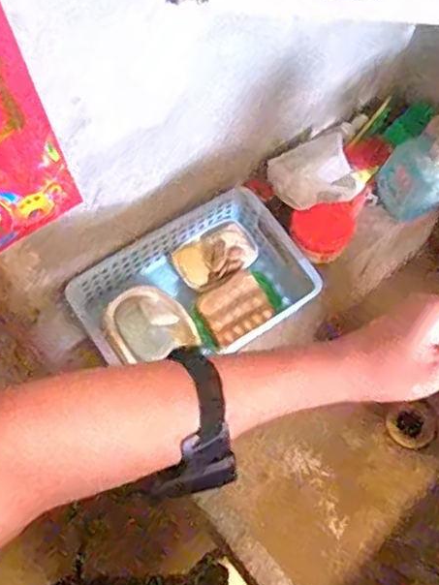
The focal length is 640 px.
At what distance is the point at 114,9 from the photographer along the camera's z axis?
49.9 cm

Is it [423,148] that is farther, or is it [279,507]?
[279,507]

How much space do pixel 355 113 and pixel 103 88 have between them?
47.5 centimetres

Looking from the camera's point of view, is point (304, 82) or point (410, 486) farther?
point (410, 486)

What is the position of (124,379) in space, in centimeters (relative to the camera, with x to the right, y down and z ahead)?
(-6.2, 5.6, 42.9)

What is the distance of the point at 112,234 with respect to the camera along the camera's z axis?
2.453 ft

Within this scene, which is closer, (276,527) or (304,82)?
(304,82)

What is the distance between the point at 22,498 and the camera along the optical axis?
387 mm

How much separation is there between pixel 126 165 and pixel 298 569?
554mm

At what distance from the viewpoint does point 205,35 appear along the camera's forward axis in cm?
58.9

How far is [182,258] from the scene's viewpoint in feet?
2.718

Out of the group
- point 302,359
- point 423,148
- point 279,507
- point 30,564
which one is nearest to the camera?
point 30,564

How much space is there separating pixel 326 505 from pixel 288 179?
44.3 centimetres

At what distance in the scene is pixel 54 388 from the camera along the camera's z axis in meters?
0.409

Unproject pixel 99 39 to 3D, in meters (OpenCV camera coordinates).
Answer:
(-0.098, -0.207, 0.513)

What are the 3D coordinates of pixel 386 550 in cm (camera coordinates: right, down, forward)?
(21.3, 32.9, 84.4)

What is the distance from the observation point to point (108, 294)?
80.9 cm

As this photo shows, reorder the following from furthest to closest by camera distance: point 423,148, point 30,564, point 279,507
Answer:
point 279,507
point 423,148
point 30,564

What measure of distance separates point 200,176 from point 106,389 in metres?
0.413

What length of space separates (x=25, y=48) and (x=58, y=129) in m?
0.097

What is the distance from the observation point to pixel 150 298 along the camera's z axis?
800 mm

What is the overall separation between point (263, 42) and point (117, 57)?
0.183 m

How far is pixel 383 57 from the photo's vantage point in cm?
85.0
